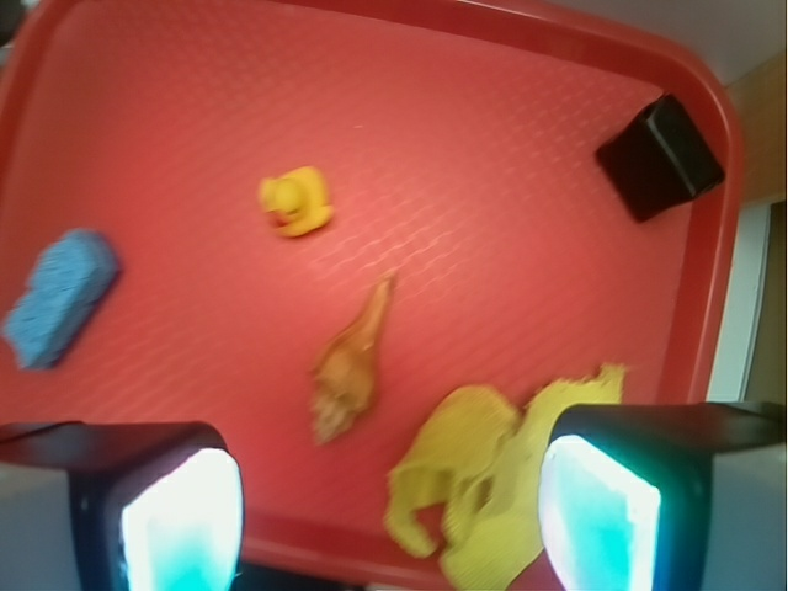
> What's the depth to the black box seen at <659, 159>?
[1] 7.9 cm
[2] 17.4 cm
2
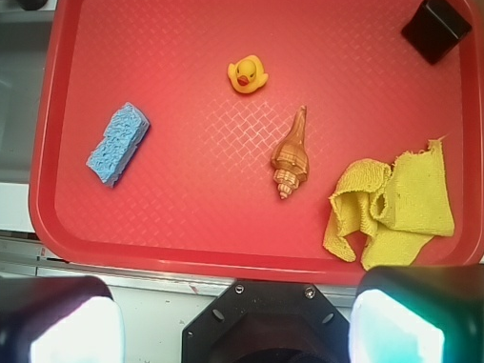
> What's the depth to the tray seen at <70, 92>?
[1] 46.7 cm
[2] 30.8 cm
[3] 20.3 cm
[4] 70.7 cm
2
